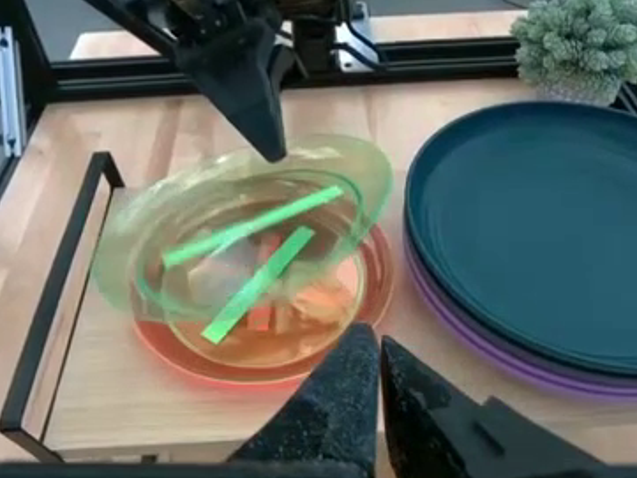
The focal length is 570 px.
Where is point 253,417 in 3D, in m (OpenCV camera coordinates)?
(-0.033, 0.089, 0.285)

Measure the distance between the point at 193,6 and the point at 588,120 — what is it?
9.63 inches

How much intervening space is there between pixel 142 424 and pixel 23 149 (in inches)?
19.90

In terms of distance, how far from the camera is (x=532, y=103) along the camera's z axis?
359 millimetres

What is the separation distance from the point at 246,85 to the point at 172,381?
6.81 inches

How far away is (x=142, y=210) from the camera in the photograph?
0.390 m

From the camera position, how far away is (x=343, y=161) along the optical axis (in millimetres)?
422

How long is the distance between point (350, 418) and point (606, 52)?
643 millimetres

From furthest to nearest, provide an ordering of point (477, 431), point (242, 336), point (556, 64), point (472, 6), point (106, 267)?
point (472, 6), point (556, 64), point (106, 267), point (242, 336), point (477, 431)

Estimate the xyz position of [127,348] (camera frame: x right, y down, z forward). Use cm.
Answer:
(-10.5, 6.0, 31.4)

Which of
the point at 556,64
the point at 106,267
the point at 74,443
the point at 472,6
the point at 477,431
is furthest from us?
the point at 472,6

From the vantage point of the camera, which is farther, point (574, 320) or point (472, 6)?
point (472, 6)

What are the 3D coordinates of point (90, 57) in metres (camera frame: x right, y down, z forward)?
(-0.320, -0.255, 0.802)

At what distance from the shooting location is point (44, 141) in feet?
2.225

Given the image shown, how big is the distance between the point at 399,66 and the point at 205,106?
25.1 cm

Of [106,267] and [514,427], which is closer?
[514,427]

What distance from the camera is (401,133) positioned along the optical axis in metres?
0.667

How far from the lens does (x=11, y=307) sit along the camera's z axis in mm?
513

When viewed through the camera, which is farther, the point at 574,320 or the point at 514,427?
the point at 574,320

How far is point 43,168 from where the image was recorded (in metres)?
0.645

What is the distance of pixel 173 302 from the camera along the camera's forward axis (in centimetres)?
32.6

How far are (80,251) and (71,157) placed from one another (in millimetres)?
342

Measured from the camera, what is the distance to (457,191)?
0.334 meters
